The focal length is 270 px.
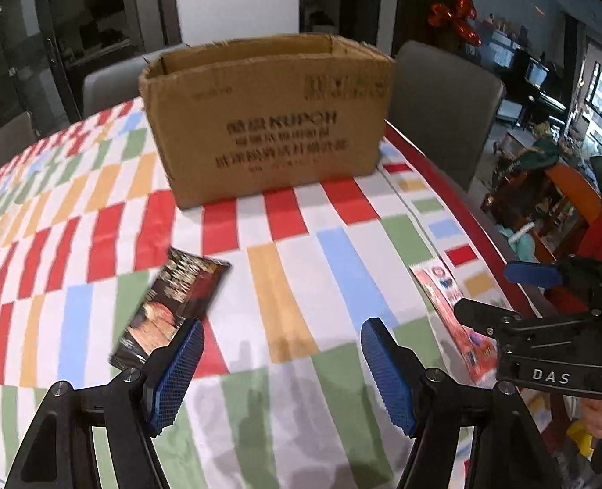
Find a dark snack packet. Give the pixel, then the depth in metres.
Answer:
(172,309), 0.190 metres

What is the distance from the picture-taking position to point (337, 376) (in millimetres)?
181

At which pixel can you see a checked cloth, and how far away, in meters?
(308, 261), 0.243 meters

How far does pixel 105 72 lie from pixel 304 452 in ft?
3.139

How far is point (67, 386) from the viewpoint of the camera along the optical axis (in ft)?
0.183

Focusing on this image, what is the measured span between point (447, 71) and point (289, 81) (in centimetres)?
64.7

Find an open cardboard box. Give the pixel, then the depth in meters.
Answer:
[268, 120], 0.222 meters

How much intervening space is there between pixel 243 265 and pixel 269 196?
0.300 ft

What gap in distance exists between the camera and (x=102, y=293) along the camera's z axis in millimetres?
208

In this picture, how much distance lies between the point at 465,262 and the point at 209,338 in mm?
259

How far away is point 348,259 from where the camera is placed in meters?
0.245

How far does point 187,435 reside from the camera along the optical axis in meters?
0.144

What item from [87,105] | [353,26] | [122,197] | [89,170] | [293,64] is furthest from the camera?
[353,26]

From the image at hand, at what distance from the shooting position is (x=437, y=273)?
23.0 centimetres

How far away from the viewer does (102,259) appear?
23.2cm

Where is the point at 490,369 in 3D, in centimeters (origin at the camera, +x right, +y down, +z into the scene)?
(16.5, 10.4, 17.1)

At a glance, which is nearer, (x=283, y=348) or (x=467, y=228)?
(x=283, y=348)

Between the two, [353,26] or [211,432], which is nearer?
[211,432]

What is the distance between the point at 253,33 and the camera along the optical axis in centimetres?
104.5

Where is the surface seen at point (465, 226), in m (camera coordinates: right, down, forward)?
(0.198, -0.023, 0.281)
